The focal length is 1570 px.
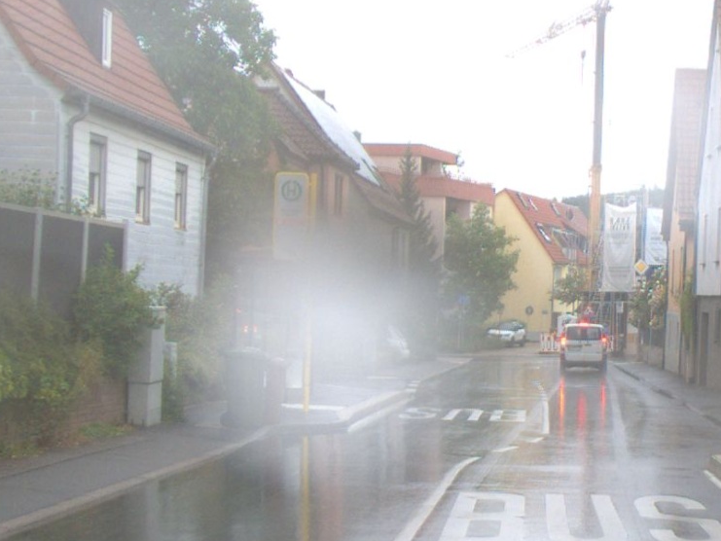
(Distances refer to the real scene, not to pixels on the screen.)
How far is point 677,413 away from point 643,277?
67041 millimetres

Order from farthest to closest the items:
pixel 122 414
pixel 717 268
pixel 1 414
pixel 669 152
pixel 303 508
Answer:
pixel 669 152, pixel 717 268, pixel 303 508, pixel 122 414, pixel 1 414

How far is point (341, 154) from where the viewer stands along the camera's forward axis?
180 feet

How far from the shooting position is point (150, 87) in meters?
33.3

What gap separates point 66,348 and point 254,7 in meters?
20.1

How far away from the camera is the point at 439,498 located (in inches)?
574

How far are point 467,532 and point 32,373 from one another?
22.3ft

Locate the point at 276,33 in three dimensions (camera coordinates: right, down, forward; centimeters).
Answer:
(-200, -550, 3916)

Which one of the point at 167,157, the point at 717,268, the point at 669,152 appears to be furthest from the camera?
the point at 669,152

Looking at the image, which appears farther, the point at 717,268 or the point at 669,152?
the point at 669,152

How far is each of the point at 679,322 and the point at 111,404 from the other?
37.1 meters

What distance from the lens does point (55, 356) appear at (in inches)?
712

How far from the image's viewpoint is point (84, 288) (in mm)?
20466

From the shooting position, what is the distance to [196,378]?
25515 millimetres

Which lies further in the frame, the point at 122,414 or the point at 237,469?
the point at 237,469

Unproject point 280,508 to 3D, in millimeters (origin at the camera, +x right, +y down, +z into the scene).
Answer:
(-1160, 3303, 23064)

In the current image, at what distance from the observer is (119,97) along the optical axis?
28771 mm

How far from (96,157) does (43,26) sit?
2.21 metres

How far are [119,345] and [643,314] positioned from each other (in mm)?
56937

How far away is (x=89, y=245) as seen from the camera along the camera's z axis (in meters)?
20.5

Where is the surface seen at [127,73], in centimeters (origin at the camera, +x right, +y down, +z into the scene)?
(-455, -370, 3199)

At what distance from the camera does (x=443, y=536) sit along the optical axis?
1154 centimetres

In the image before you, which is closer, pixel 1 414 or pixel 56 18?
pixel 1 414
